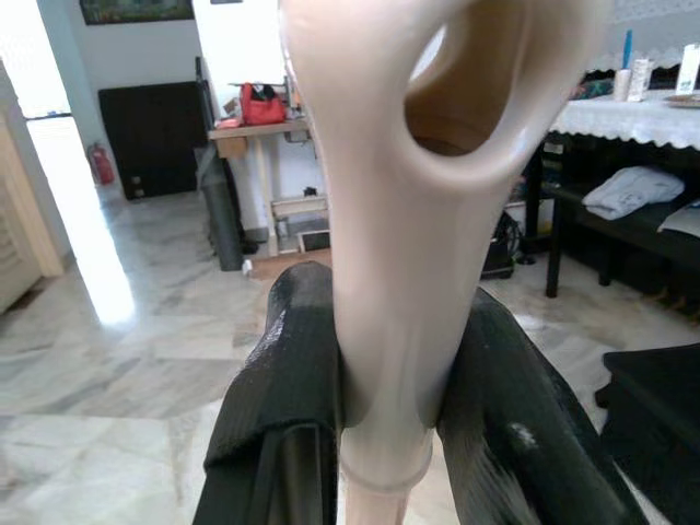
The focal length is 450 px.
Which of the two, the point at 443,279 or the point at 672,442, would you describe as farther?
the point at 672,442

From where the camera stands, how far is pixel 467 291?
0.205 ft

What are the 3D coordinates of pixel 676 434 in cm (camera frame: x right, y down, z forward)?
(61.3, 32.9, 84.0)

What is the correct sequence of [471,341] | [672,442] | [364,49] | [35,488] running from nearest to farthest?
1. [364,49]
2. [471,341]
3. [672,442]
4. [35,488]

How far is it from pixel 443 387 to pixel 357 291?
28mm

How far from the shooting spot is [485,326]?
77 millimetres

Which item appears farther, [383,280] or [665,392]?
[665,392]

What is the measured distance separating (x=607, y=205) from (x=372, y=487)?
4.616 ft

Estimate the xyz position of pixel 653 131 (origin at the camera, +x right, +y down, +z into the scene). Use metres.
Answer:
(0.832, -0.357, 1.225)

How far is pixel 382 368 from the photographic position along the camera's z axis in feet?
0.223

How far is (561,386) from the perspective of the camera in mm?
67

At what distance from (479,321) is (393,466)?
0.036m

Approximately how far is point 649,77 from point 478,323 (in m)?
1.511

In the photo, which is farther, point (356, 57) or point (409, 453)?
point (409, 453)

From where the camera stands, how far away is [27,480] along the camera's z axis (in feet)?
3.659

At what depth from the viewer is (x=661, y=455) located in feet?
2.873

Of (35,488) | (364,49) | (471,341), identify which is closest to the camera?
(364,49)

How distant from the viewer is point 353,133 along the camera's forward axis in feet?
0.199

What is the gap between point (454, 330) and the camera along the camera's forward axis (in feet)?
0.219

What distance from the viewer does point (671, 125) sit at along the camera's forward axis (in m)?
1.176

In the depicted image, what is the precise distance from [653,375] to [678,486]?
0.205 metres

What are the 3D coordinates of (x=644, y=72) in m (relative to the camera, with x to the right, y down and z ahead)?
(0.810, -0.522, 1.230)
